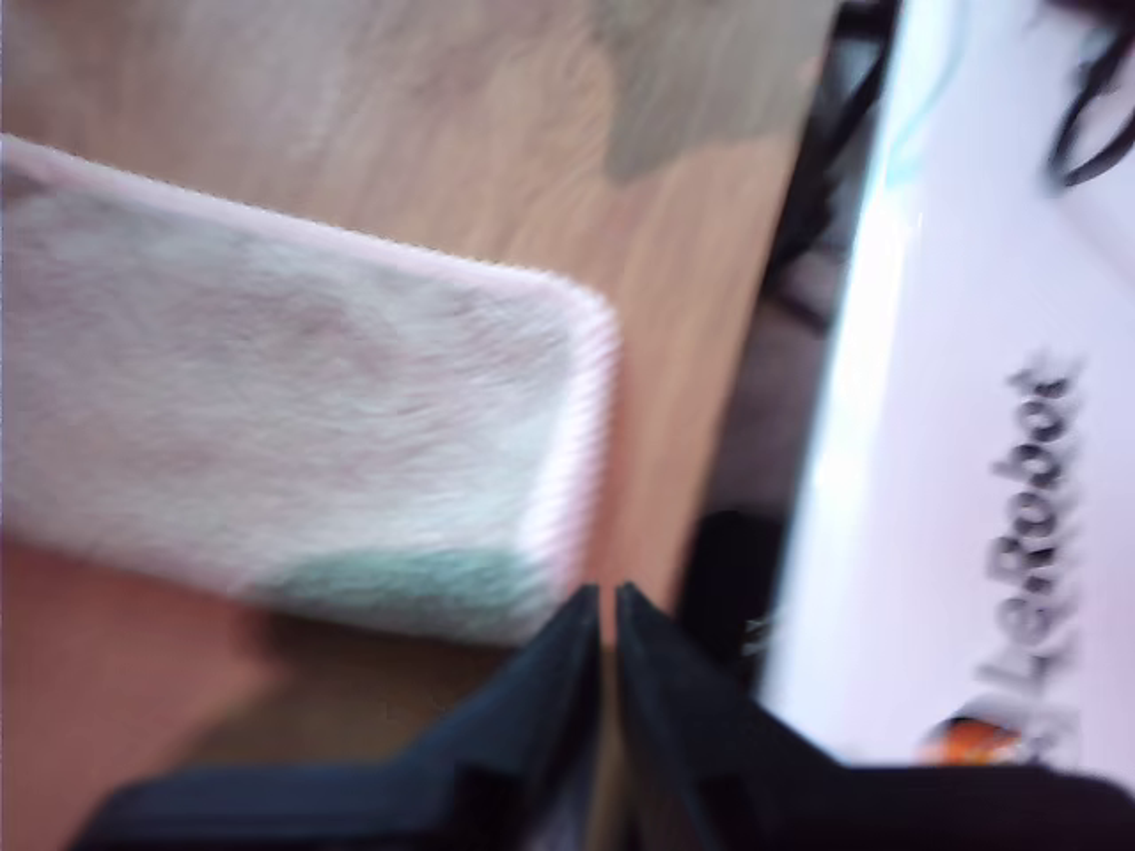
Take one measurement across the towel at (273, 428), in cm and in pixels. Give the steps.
Physical size ≈ 13.6 cm
Edges: (231, 595), (325, 225)
Size in pixels = √((325 - 231)² + (595 - 225)²) = 382 px
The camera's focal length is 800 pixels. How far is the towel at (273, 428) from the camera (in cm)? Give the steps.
Distance from the camera = focal length × physical size / size in pixels = 800 × 13.6 / 382 = 28.5 cm
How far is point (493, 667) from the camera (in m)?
0.237
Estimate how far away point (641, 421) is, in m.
0.272
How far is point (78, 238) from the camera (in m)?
0.293
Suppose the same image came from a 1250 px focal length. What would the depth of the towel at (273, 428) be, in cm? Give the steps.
Distance from the camera = focal length × physical size / size in pixels = 1250 × 13.6 / 382 = 44.5 cm
